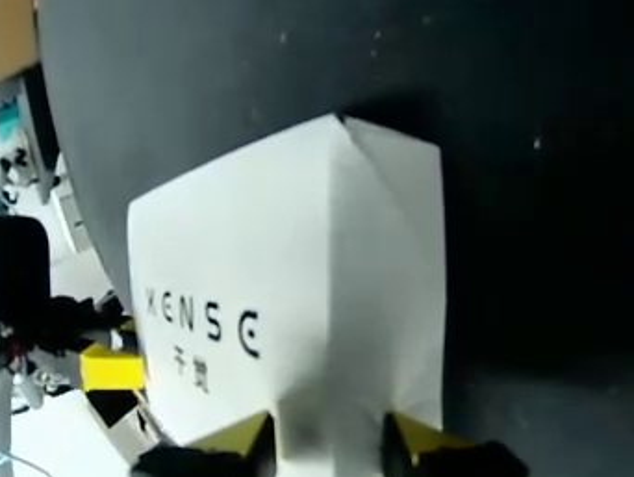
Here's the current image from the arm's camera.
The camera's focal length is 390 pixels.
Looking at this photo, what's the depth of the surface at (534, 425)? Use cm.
11.8
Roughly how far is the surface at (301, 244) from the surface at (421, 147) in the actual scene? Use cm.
4.5
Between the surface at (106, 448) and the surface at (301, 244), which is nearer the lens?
surface at (301, 244)
